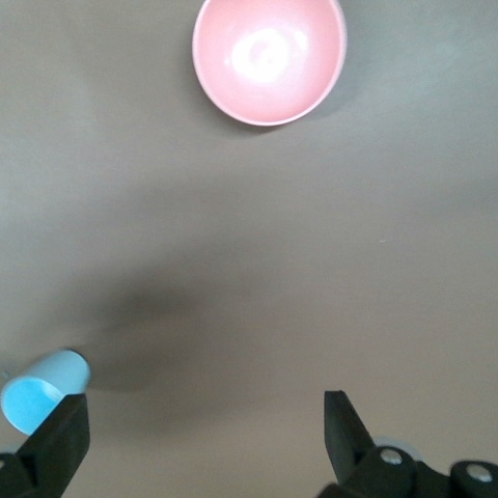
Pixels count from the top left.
Still short of the pink bowl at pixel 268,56 after the jaws advance 0.55m straight ahead? True or false?
Answer: false
With 0.2m more along my pointing direction, would I still be short of the cup at pixel 60,374? True or false?
Answer: true
How much up-down offset separates the pink bowl from the TCP's approach line in the tool frame (m)?
Answer: up: 0.223
Does the end effector need a leftward or rightward shift to align with the pink bowl?
Answer: right
